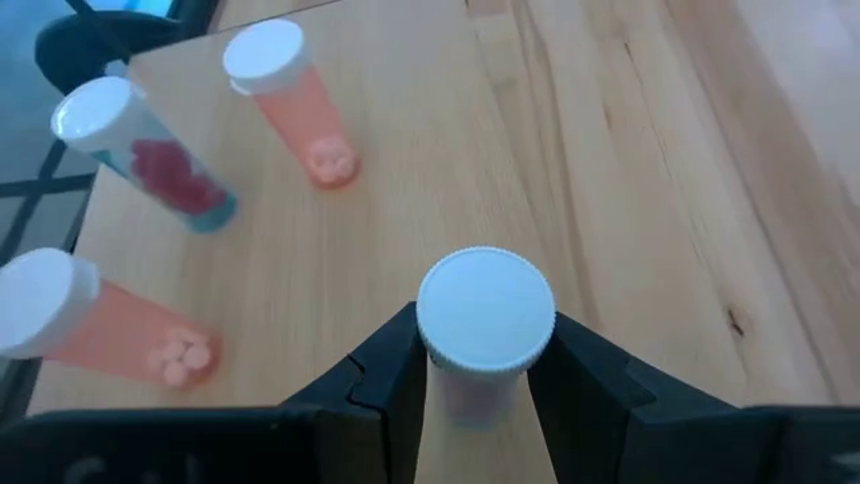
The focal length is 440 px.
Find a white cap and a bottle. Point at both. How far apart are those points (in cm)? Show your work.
White cap: pixel (49, 280), depth ≈ 10.5 cm
Bottle: pixel (270, 69), depth ≈ 13.0 cm
Gap across the image ≈ 7.6 cm
Depth gap = 13.0 - 10.5 = 2.5 cm
Total distance = sqrt(gap across the image^2 + depth gap^2) = sqrt(7.6^2 + 2.5^2) = 8.0 cm
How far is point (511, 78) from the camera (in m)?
0.26
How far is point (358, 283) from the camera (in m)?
0.16
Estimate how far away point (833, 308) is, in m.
0.17
